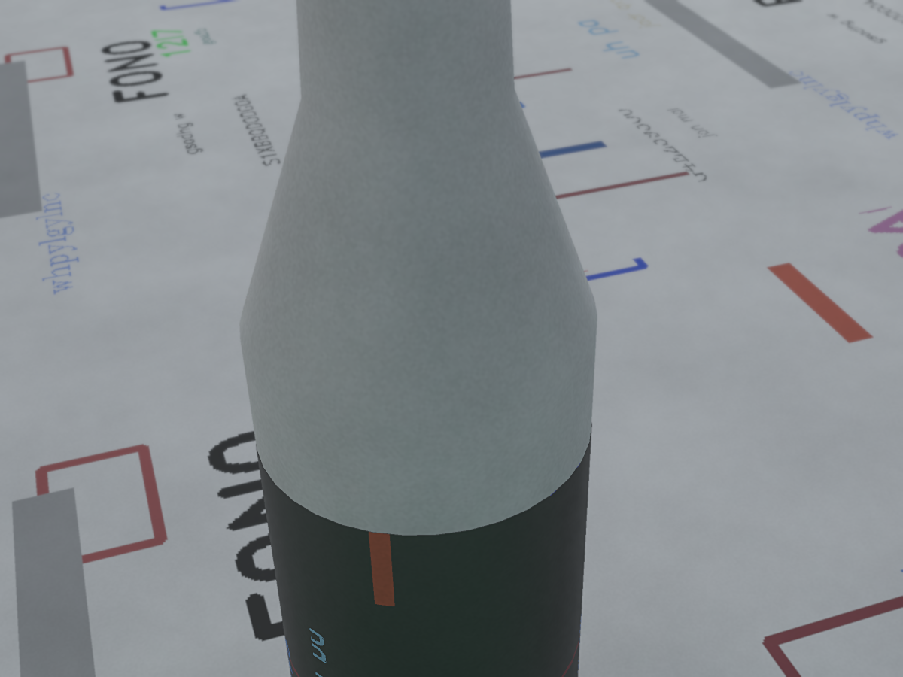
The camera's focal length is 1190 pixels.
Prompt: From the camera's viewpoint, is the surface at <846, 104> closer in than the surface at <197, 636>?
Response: no

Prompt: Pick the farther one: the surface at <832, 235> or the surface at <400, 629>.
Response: surface at <832, 235>

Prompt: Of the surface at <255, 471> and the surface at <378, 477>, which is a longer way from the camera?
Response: surface at <255, 471>

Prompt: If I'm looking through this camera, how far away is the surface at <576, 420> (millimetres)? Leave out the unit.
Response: 195

